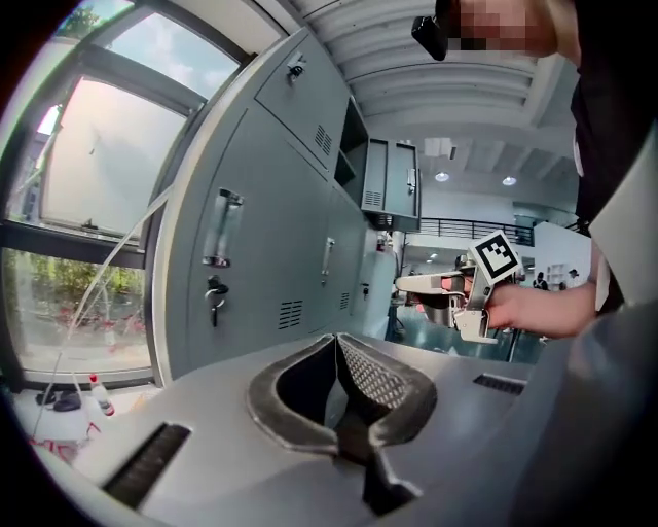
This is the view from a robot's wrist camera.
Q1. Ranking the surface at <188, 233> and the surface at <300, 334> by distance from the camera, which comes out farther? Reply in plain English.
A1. Ranking the surface at <188, 233> and the surface at <300, 334> by depth, the farther comes out as the surface at <300, 334>.

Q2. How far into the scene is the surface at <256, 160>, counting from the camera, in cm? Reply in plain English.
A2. The surface at <256, 160> sits 21.6 centimetres from the camera.

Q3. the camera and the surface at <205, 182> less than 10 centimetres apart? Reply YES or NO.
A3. NO.

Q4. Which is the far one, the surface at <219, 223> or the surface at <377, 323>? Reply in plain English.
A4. Comparing the surface at <219, 223> with the surface at <377, 323>, the object at greater depth is the surface at <377, 323>.

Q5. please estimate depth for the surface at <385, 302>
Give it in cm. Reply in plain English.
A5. The surface at <385, 302> is at a depth of 115.4 centimetres.

